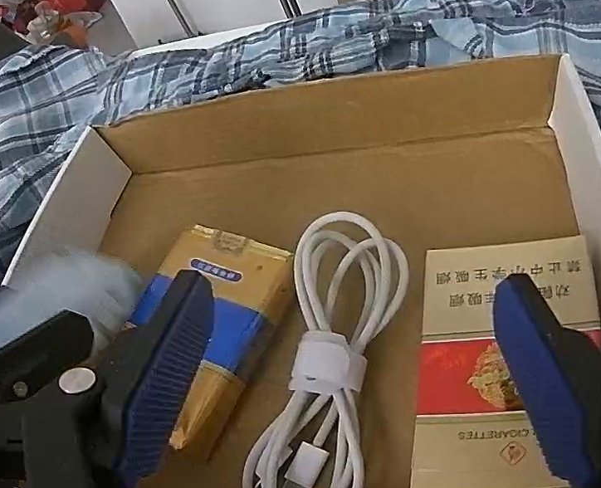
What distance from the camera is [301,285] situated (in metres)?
0.183

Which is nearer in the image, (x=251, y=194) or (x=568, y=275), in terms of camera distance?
(x=568, y=275)

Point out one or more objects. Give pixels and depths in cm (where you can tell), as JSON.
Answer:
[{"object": "pack", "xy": [60, 282]}, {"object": "red-and-gold packet", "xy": [495, 367]}, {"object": "coiled white cable", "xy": [325, 356]}, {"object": "box", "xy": [586, 158], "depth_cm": 15.7}, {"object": "yellow-and-blue packet", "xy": [227, 306], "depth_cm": 18.9}]

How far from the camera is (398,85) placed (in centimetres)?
20.4

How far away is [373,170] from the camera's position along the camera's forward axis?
0.744 ft

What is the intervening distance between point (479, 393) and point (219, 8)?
69.29 inches

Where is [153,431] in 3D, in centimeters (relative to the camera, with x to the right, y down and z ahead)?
(-2.7, 3.5, 8.6)

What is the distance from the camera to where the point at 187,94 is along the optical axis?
300 millimetres

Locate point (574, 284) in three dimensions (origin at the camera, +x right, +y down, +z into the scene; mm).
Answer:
(84, 16, 143)

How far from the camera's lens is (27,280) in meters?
0.212

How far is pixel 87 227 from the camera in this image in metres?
0.254

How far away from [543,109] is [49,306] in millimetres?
225

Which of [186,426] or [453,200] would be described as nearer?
[186,426]

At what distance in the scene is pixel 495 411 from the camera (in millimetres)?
132

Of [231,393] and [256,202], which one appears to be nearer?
[231,393]

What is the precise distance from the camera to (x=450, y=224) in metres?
0.198

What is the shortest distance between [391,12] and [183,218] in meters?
0.168

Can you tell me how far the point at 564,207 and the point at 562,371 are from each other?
0.123 m
